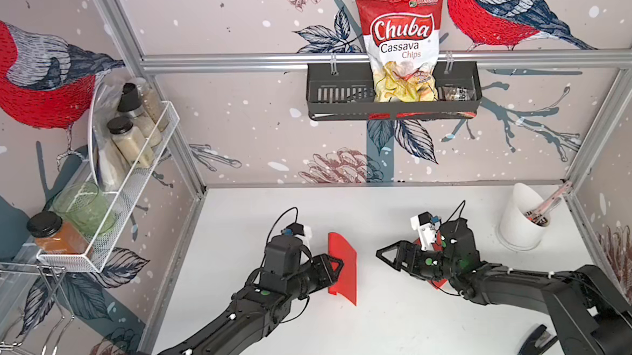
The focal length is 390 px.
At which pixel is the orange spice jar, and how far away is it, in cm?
(52, 234), 60.5 cm
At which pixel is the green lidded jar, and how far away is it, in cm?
(82, 201), 72.6 cm
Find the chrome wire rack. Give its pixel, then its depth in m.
(4, 306), 0.571 m
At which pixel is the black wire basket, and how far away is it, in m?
(335, 91), 0.956 m
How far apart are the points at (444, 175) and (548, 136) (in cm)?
33.0
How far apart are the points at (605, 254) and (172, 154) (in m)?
1.278
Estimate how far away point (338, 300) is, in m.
0.861
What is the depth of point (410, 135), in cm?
117.3
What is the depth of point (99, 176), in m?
0.712
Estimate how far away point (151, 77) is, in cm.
96.8
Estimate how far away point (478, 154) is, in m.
1.222
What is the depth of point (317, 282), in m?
0.785
